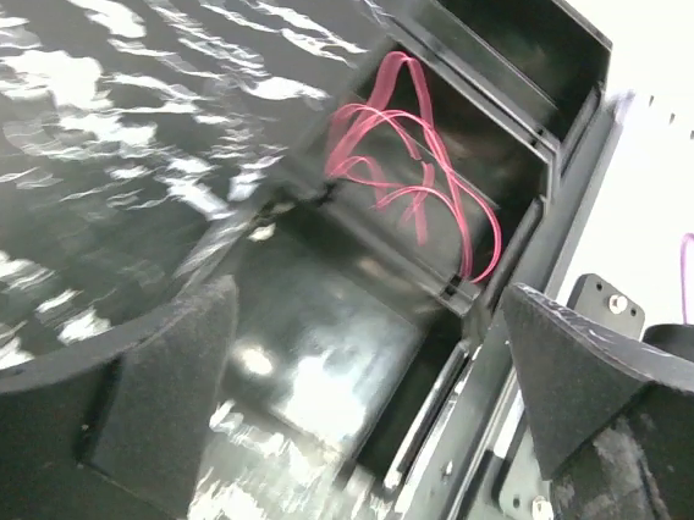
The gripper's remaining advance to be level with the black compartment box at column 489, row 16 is 0.321 metres.
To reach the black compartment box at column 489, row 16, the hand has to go right.
